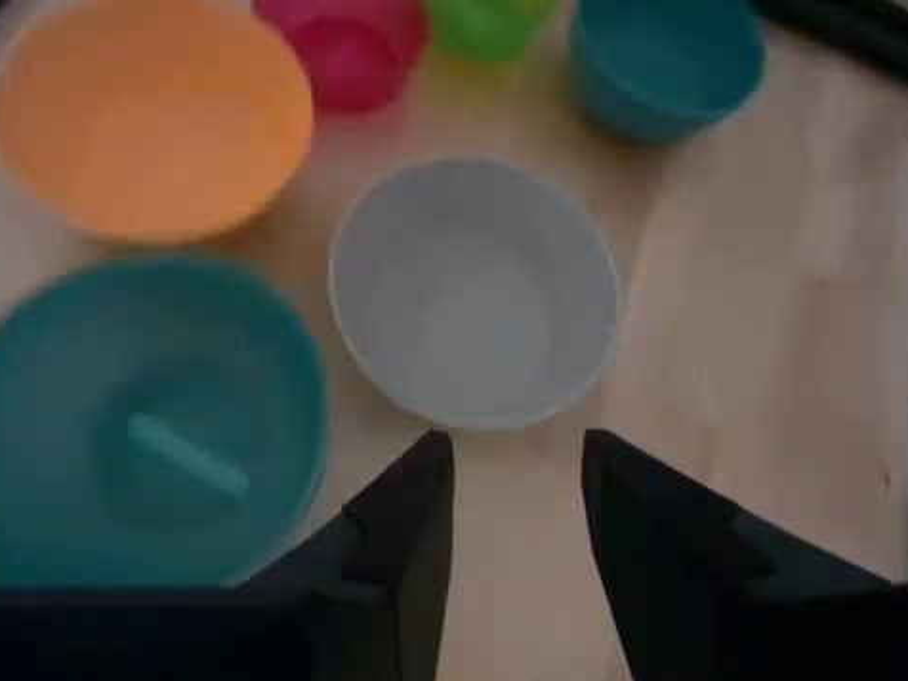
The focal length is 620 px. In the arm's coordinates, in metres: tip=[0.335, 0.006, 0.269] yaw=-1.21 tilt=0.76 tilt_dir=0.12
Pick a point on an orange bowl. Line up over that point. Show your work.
Orange bowl: at (155, 117)
Spot straight below the gripper: (384, 553)
Gap right in the picture ≈ -0.168 m
Gap up in the picture ≈ 0.274 m
Picture right, in the arm's axes = (cos(yaw), sin(yaw)) = (cos(-1.21), sin(-1.21)) = (0.353, -0.936)
Picture up, in the arm's axes = (-sin(yaw), cos(yaw)) = (0.936, 0.353)
Move = gap right × picture right + gap up × picture up = -0.168 × (0.353, -0.936) + 0.274 × (0.936, 0.353) = (0.197, 0.254) m
Goal = tip + move = (0.335, 0.006) + (0.197, 0.254) = (0.532, 0.260) m
Distance to move = √(0.197² + 0.254²) = 0.321 m
Lined up before the move (within 0.02 m)? 0.321 ≥ 0.02, so no
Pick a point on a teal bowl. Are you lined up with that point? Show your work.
Teal bowl: at (126, 441)
Spot straight below the gripper: (384, 553)
Gap right in the picture ≈ -0.142 m
Gap up in the picture ≈ 0.054 m
Picture right, in the arm's axes = (cos(yaw), sin(yaw)) = (cos(-1.21), sin(-1.21)) = (0.353, -0.936)
Picture up, in the arm's axes = (-sin(yaw), cos(yaw)) = (0.936, 0.353)
Move = gap right × picture right + gap up × picture up = -0.142 × (0.353, -0.936) + 0.054 × (0.936, 0.353) = (0.000, 0.152) m
Goal = tip + move = (0.335, 0.006) + (0.000, 0.152) = (0.335, 0.158) m
Distance to move = √(0.000² + 0.152²) = 0.152 m
Lined up (within 0.02 m)? 0.152 ≥ 0.02, so no
